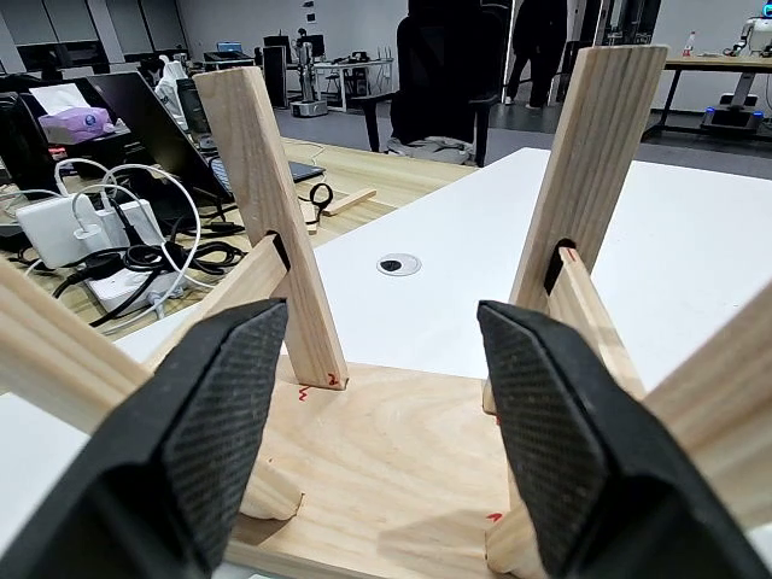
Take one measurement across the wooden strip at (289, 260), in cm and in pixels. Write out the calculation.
Real size ≈ 18.0 cm
Edge pixels: (226, 72), (332, 388)
Size in pixels = sqrt((332 - 226)^2 + (388 - 72)^2) = 333 px
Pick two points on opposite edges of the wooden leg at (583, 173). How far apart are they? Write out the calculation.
Real size ≈ 2.9 cm
Edge pixels: (549, 164), (621, 185)
Size in pixels = sqrt((621 - 549)^2 + (185 - 164)^2) = 75 px
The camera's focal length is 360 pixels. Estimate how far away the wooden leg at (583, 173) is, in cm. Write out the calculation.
Depth = focal length * real size / size in pixels = 360 * 2.9 / 75 = 13.9 cm
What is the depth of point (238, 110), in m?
0.165
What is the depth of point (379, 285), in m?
0.461
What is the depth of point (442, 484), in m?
0.193
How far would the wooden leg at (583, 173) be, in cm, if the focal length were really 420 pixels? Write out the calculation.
Depth = focal length * real size / size in pixels = 420 * 2.9 / 75 = 16.2 cm
